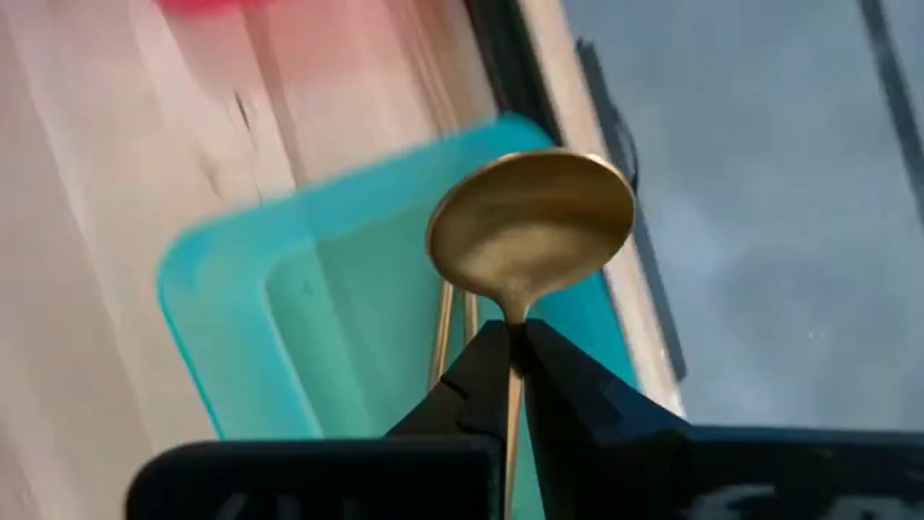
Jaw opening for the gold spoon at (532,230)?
4.0 cm

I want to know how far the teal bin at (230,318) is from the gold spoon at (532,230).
15.4 cm

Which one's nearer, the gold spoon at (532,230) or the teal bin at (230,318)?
The gold spoon

